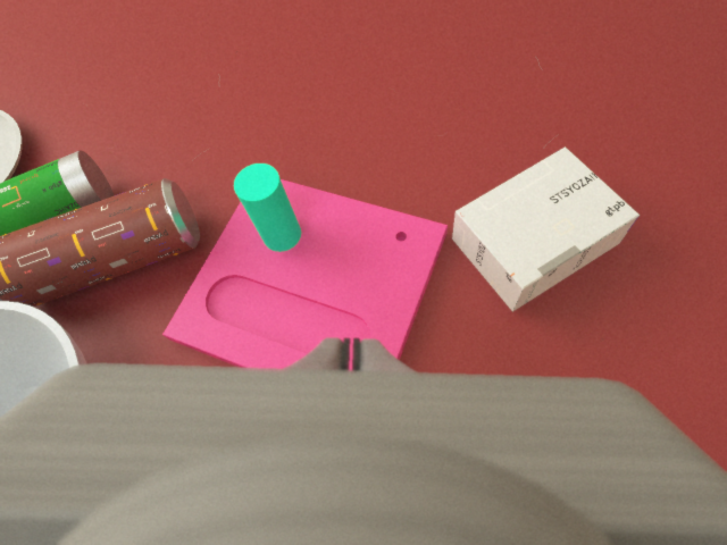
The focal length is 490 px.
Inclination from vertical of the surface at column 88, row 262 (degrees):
27 deg
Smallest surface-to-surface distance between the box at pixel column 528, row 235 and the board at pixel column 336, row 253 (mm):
5 mm
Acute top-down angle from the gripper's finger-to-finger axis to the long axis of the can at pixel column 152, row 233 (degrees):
22 deg
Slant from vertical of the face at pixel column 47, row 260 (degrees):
51 deg
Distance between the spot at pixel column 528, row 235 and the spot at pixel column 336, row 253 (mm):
127 mm
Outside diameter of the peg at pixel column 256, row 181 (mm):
28 mm
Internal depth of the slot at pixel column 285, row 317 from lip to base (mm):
5 mm
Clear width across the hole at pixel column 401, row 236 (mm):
8 mm
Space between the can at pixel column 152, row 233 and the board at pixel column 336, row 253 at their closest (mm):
12 mm
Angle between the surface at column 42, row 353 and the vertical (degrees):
36 deg
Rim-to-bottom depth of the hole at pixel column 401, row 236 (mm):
7 mm
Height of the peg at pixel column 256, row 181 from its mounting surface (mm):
63 mm
